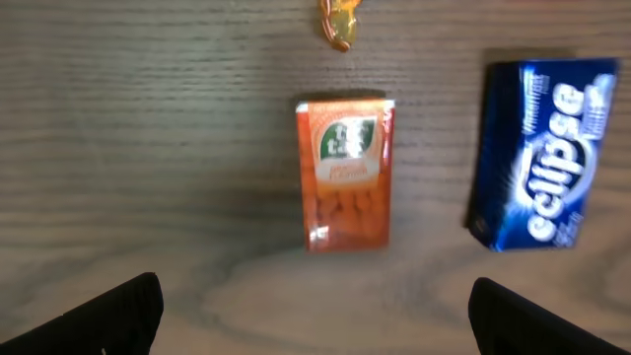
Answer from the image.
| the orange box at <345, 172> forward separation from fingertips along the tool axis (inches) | 1.7 |
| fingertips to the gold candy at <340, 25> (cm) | 9.8 |
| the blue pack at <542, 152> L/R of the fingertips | right |
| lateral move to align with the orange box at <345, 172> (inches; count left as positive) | -0.4 |
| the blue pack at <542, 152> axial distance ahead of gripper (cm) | 4.5 |
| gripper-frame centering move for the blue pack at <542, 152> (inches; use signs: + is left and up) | -3.3, 1.2 |
